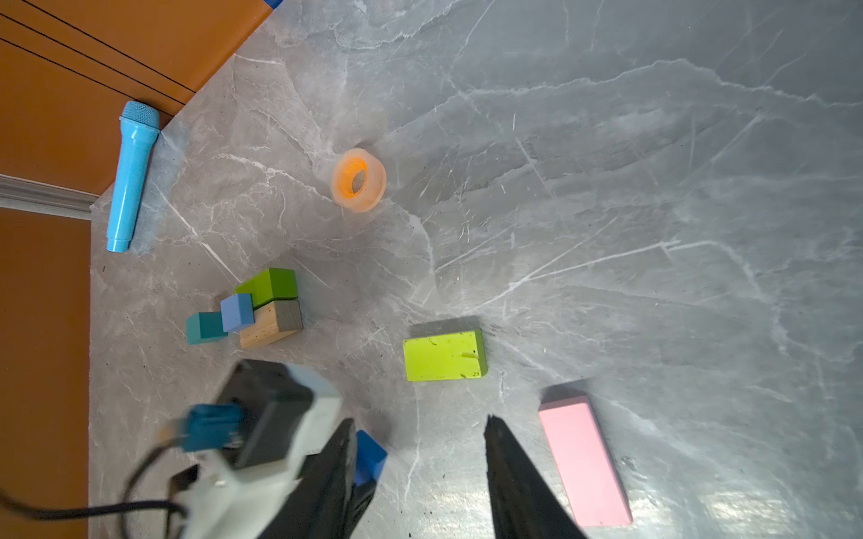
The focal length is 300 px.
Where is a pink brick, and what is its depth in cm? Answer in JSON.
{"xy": [583, 461], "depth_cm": 17.5}
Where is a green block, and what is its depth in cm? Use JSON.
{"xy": [271, 282], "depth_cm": 29.7}
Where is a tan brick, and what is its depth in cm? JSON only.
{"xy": [271, 324], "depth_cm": 29.0}
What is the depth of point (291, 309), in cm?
30.6
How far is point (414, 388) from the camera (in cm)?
24.7
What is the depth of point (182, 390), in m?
0.41
